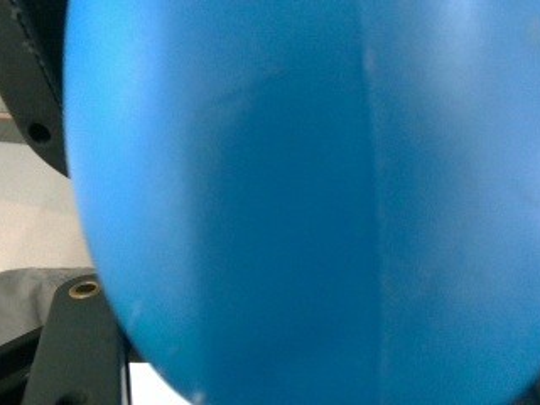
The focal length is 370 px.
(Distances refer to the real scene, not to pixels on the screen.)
The Euclidean distance from the spot at pixel x=64, y=206 to the spot at pixel x=333, y=259 measures 120.8 cm.
The distance between the lens and the spot at pixel x=64, y=206 is 107.8 cm.
The z-distance from the camera to the spot at pixel x=61, y=223 is 104.8 cm.
The depth of the spot at pixel x=9, y=299 is 36.5 cm.
Of the spot at pixel x=206, y=145 and the spot at pixel x=70, y=221, the more remote from the camera is the spot at pixel x=70, y=221.
The range from the camera to the spot at pixel x=296, y=19 is 4.8 cm.
